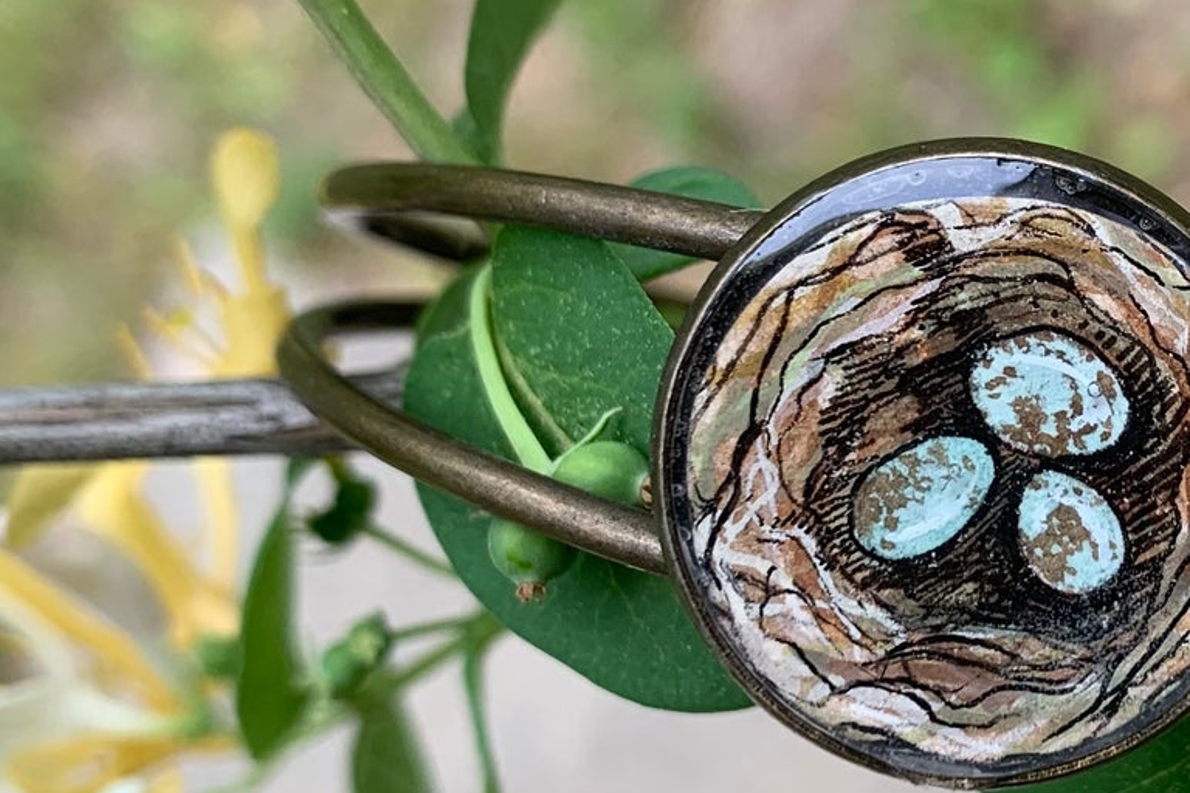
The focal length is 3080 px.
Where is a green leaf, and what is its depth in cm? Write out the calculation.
Pixel: (572, 386)
Opposite edges: (501, 230), (631, 699)
Size in pixels = sqrt((631 - 501)^2 + (699 - 230)^2) = 487 px
Real size ≈ 2.2 cm
Depth = focal length * real size / size in pixels = 3080 * 2.2 / 487 = 13.9 cm
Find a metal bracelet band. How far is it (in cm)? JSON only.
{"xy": [646, 544], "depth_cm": 12.7}
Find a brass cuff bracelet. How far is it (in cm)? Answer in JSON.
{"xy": [984, 453], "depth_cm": 12.8}
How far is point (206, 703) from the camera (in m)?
0.20
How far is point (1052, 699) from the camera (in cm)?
12.7
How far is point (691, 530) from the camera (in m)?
0.13
